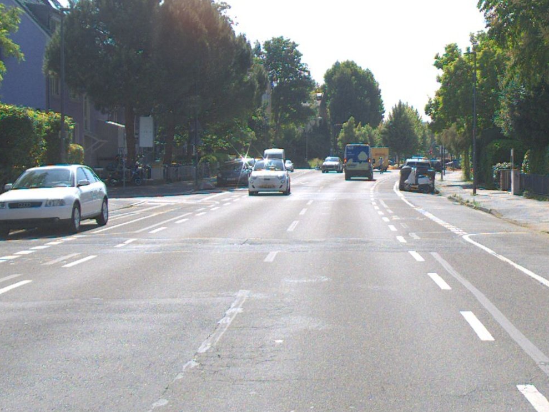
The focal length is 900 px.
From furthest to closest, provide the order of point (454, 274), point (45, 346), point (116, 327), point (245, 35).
point (245, 35) > point (454, 274) > point (116, 327) > point (45, 346)

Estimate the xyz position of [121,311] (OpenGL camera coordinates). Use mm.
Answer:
(-1463, -957, -8842)

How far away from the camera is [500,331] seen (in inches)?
308

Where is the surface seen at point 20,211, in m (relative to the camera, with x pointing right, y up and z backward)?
(-5.22, -0.10, -19.11)

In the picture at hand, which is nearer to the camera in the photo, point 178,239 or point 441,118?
point 178,239

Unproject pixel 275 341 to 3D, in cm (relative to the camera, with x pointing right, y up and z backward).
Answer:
(1, -104, -736)

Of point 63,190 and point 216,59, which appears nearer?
point 63,190

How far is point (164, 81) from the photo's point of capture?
47.5 meters

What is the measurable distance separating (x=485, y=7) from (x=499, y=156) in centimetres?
2760

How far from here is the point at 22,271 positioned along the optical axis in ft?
40.2

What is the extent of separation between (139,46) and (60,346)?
44.9 m

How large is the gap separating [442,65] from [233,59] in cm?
1305

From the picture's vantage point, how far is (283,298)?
966 centimetres

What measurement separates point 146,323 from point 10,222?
1201cm

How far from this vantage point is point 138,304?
9.35 metres

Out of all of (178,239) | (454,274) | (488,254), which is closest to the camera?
(454,274)

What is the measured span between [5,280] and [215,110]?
4604cm

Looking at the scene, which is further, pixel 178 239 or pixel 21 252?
pixel 178 239

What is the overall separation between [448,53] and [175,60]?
52.3 feet

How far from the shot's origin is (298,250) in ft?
48.8

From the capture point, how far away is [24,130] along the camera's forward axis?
99.6 ft

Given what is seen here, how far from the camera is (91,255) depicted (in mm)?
14409

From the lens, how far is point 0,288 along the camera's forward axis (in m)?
10.6
